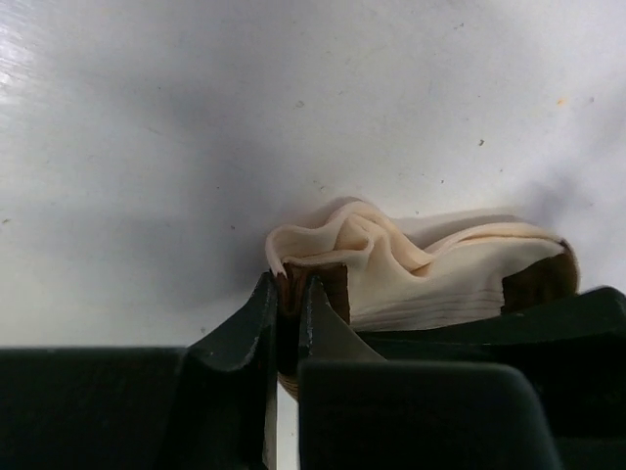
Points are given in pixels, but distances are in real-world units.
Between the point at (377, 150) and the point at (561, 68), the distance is nine centimetres.
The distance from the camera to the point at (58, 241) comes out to twelve centimetres.
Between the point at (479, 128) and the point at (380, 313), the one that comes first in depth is the point at (479, 128).
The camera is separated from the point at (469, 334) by eighteen centimetres.
